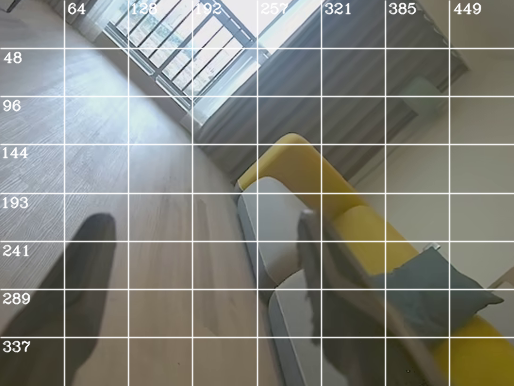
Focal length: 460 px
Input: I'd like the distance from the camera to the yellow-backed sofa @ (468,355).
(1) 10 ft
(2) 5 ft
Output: (2) 5 ft
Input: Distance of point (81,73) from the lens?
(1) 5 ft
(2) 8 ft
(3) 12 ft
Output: (2) 8 ft
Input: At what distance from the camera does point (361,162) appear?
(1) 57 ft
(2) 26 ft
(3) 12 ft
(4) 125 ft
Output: (3) 12 ft
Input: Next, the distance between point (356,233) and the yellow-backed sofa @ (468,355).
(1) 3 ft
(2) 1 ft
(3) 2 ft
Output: (1) 3 ft
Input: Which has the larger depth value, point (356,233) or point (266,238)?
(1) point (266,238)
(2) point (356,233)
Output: (2) point (356,233)
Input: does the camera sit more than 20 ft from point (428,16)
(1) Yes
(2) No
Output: (2) No
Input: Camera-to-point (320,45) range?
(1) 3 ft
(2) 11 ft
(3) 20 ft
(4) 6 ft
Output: (2) 11 ft
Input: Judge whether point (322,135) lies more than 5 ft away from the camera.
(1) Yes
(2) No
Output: (1) Yes
